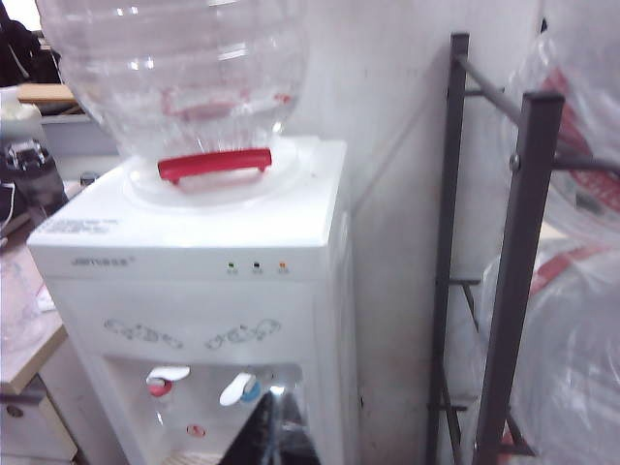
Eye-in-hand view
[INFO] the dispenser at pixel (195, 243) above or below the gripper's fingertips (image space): above
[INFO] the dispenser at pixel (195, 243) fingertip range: 33cm
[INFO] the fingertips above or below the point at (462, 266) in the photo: below
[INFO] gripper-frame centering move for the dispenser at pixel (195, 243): left 11cm, down 14cm
